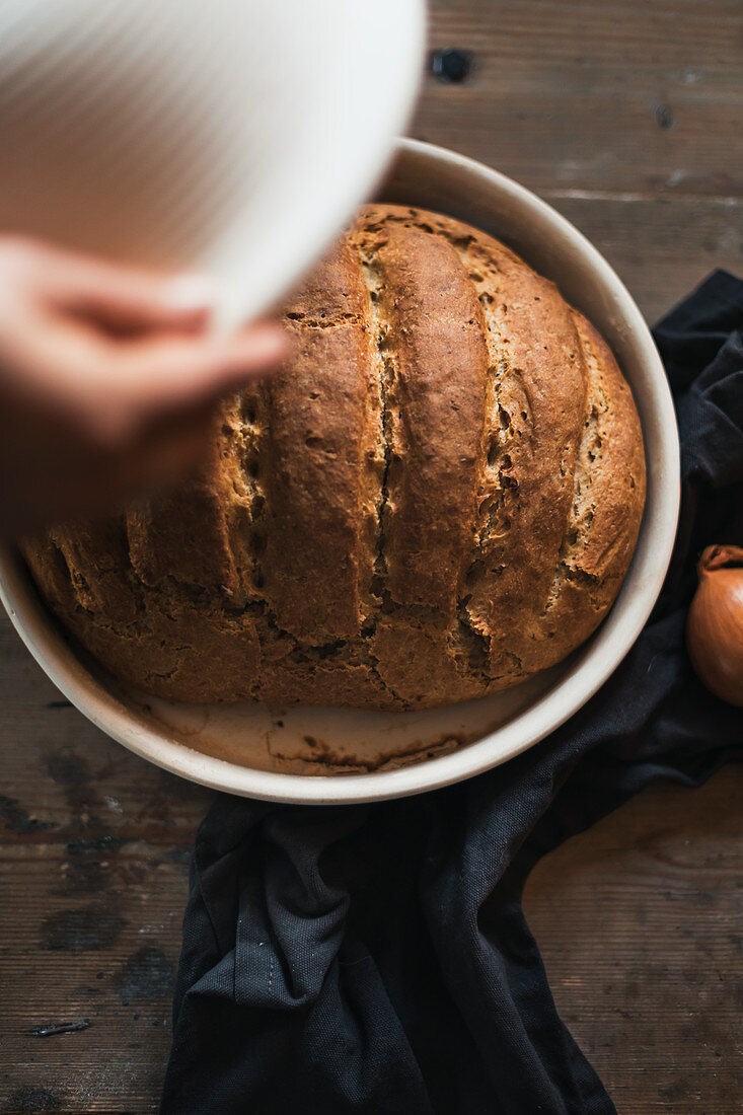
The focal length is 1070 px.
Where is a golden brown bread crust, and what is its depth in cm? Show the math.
Pixel: (381, 495)
Edges: (105, 665), (609, 353)
Span in pixels = √((609 - 105)² + (665 - 353)²) = 593 px
Actual span ≈ 23.0 cm
Depth = focal length × actual span / span in pixels = 1070 × 23.0 / 593 = 41.5 cm
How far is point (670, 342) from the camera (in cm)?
51.9
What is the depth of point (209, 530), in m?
0.396
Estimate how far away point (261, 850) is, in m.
0.472
